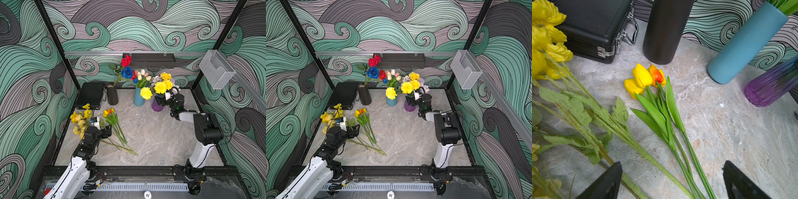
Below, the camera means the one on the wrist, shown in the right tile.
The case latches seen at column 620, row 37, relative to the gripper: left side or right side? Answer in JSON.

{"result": "left"}

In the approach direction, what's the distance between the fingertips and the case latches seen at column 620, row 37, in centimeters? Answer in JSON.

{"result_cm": 26.3}

